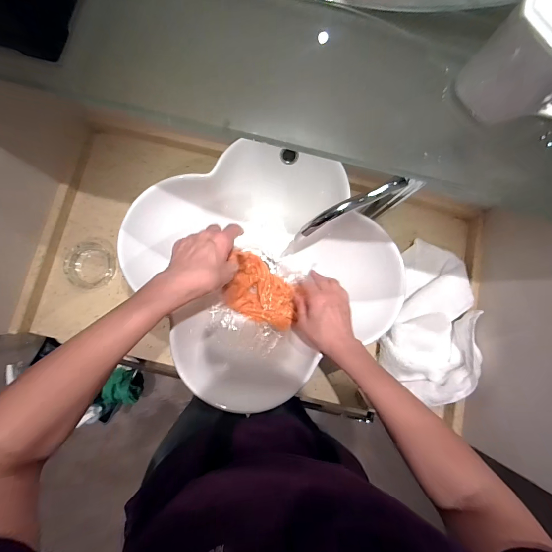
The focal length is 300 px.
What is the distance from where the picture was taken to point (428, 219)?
0.797 meters

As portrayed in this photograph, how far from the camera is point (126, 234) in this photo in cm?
52.0

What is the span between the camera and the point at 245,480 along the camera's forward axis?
26.9cm

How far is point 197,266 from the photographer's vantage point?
37.4 cm

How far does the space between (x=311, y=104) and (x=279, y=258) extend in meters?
0.311

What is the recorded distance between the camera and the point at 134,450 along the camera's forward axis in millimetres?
1266

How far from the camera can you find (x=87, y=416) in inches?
41.91

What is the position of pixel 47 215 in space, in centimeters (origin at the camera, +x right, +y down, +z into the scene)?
(-50.9, -13.4, 64.7)

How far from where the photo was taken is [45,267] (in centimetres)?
66.2

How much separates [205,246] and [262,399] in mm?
281

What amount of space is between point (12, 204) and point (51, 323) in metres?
0.268

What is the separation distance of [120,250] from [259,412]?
14.28 inches

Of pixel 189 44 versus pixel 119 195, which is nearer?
pixel 189 44

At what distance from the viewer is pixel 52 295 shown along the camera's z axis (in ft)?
2.181

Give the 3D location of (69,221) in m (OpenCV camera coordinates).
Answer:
(-0.492, -0.130, 0.694)

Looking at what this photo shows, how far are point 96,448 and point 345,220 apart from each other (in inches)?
52.17

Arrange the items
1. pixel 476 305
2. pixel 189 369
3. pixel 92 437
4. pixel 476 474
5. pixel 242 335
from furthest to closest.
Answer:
pixel 92 437
pixel 476 305
pixel 242 335
pixel 189 369
pixel 476 474

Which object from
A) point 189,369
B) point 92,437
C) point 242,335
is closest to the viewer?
point 189,369

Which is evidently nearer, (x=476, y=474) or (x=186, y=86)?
(x=476, y=474)

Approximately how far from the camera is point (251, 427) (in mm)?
432

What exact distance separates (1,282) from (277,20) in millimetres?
694

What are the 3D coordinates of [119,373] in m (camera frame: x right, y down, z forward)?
(-0.621, 0.385, 1.172)

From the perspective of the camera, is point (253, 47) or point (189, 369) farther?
point (189, 369)
